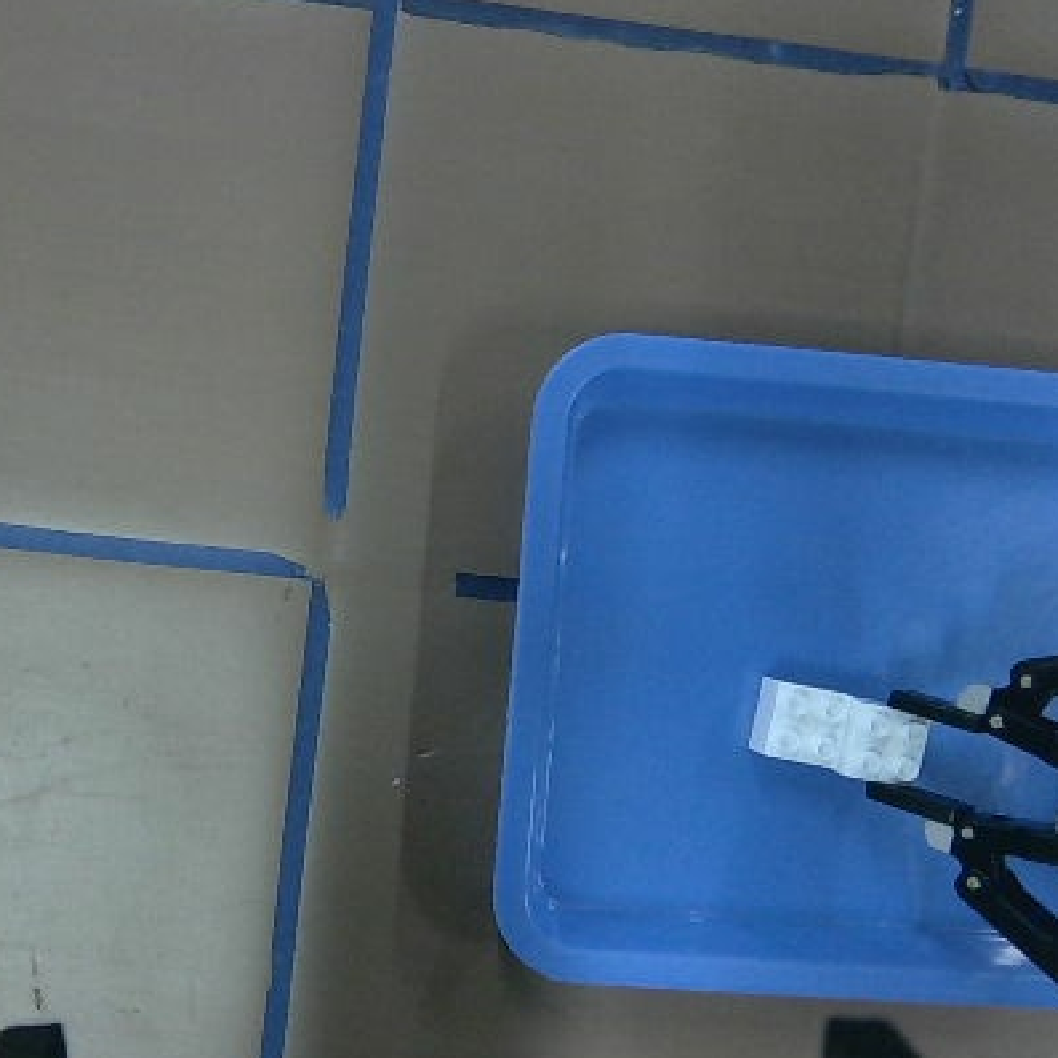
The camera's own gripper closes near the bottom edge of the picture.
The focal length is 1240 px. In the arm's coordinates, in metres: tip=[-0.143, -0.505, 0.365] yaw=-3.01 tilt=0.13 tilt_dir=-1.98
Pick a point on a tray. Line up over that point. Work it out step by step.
Tray: pixel (867, 526)
Where the gripper would land: (334, 726)
Gap right in the picture ≈ 0.234 m
Gap up in the picture ≈ 0.082 m
Picture right, in the arm's axes = (cos(yaw), sin(yaw)) = (cos(-3.01), sin(-3.01)) = (-0.991, -0.131)
Picture up, in the arm's axes = (-sin(yaw), cos(yaw)) = (0.131, -0.991)
Move = gap right * picture right + gap up * picture up = 0.234 * (-0.991, -0.131) + 0.082 * (0.131, -0.991) = (-0.221, -0.112) m
New position = tip + move = (-0.143, -0.505) + (-0.221, -0.112) = (-0.364, -0.617) m
Distance to move = sqrt((-0.221)^2 + (-0.112)^2) = 0.248 m
Lined up before the move (within 0.02 m)? 0.248 >= 0.02, so no
